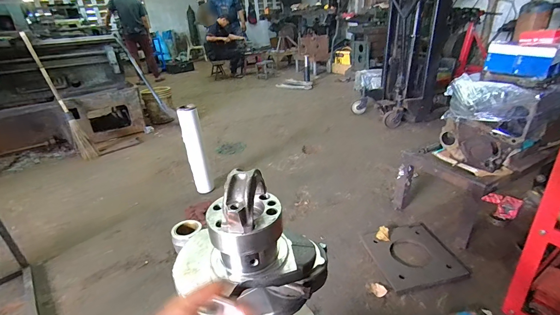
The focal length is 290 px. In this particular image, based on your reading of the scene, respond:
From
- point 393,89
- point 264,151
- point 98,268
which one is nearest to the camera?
point 98,268

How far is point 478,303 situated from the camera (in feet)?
3.180

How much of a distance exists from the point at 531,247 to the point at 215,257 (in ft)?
2.932

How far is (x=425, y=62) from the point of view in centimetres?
210.7

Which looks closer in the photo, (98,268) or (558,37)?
(558,37)

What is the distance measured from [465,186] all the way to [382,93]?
1688mm

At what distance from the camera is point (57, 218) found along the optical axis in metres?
1.598

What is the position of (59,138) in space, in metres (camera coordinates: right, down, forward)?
(-1.775, -0.154, 2.311)

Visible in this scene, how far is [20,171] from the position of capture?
6.758ft

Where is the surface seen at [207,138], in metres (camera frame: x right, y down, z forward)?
(-0.568, -0.146, 2.242)

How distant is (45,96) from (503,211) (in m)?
3.057

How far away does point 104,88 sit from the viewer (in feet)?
7.872

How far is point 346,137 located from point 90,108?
6.968 ft

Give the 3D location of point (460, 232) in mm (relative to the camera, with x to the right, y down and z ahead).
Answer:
(756, 314, 1203)

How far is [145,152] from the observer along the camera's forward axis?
7.390 ft

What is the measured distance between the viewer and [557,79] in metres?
0.948

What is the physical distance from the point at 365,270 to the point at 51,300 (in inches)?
46.73

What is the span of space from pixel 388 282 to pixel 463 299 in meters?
0.241

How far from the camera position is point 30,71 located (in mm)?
2101

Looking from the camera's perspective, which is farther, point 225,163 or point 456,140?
point 225,163

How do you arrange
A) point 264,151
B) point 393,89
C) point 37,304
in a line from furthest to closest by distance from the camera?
point 393,89, point 264,151, point 37,304

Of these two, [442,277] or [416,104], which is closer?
[442,277]

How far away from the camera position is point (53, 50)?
85.39 inches
